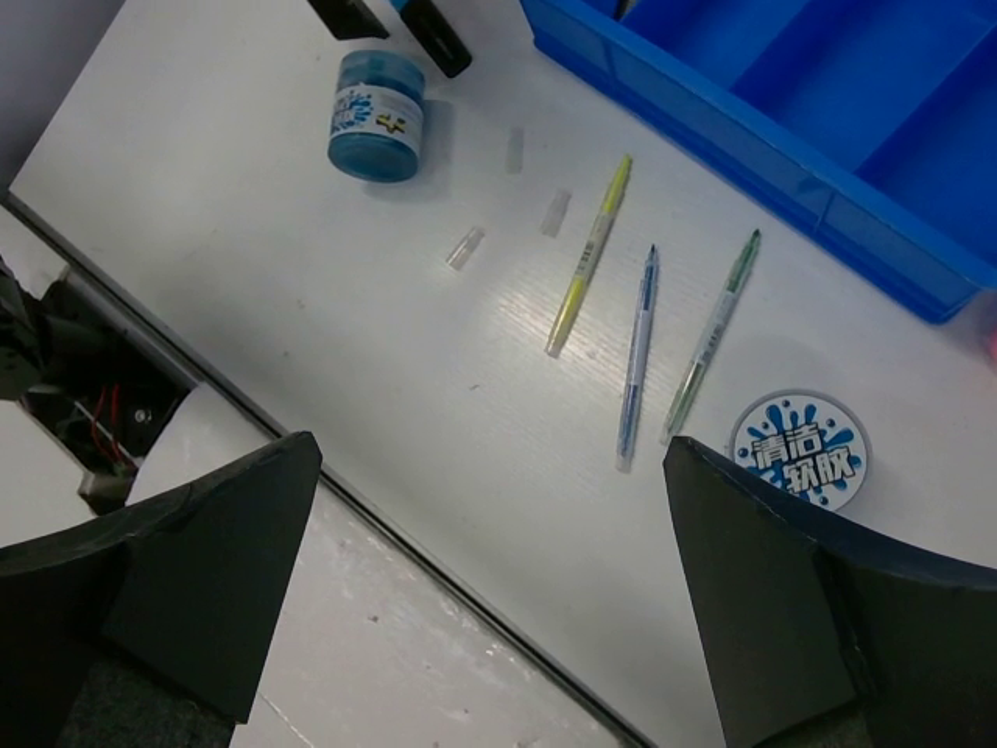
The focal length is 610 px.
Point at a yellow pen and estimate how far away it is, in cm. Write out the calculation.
Position in the image: (591, 254)
Endpoints: (550, 356), (630, 156)
Apparent size = sqrt((630 - 550)^2 + (356 - 156)^2) = 215 px
Real size: about 14.5 cm
Distance from the camera = focal length * real size / apparent size = 610 * 14.5 / 215 = 41.1 cm
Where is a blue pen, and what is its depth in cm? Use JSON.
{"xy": [637, 359], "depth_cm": 38.5}
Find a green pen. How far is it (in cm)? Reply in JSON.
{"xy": [715, 334], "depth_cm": 37.2}
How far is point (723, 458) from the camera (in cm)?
12.4
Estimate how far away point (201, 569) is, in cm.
9.6
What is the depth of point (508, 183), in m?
0.439
